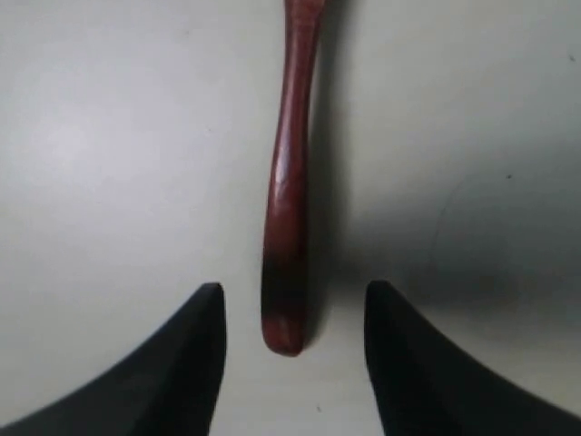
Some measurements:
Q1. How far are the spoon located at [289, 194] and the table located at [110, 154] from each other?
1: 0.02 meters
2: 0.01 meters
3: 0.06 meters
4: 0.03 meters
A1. 3

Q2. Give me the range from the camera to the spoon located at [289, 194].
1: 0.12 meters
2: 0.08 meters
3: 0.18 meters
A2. 1

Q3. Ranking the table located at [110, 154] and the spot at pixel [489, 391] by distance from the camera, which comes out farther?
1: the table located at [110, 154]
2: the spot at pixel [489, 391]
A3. 1

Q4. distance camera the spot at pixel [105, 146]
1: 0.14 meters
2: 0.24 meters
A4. 1

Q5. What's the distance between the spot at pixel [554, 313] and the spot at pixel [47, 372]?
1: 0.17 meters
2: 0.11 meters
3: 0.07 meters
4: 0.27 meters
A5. 1

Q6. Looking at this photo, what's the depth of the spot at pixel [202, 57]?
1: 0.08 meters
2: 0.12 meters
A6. 2

